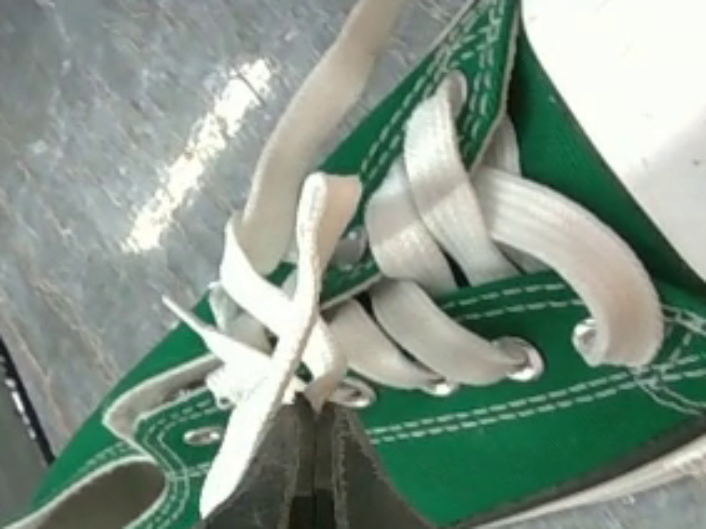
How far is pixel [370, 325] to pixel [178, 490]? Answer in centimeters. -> 7.9
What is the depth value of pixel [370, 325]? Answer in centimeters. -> 17.1
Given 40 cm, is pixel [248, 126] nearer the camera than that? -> Yes
